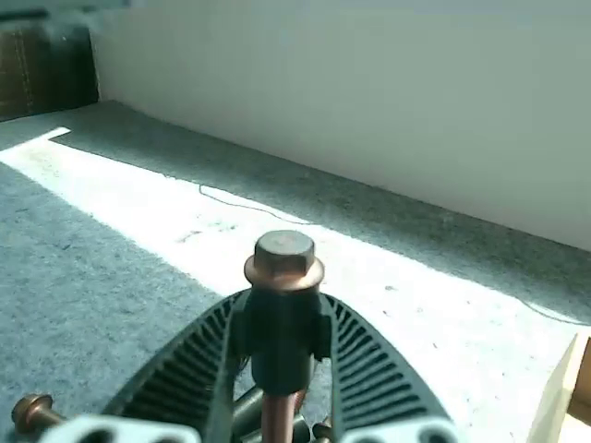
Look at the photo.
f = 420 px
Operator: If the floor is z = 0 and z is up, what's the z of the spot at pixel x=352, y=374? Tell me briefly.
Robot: It's 144 millimeters up.
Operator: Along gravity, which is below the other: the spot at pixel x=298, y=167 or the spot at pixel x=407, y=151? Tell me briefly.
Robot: The spot at pixel x=298, y=167 is lower.
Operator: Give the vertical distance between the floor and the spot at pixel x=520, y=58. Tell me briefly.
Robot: Its height is 166 millimeters.
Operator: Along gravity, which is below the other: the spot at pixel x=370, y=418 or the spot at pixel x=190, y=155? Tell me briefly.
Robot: The spot at pixel x=190, y=155 is lower.
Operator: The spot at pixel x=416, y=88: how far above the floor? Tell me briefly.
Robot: It's 122 millimeters up.
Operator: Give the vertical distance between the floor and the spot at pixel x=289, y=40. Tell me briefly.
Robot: It's 148 millimeters up.
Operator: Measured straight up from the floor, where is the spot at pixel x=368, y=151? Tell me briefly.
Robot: It's 41 millimeters up.
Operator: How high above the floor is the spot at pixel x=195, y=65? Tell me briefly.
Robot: It's 94 millimeters up.
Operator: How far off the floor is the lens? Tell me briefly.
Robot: The camera is at 218 millimeters.
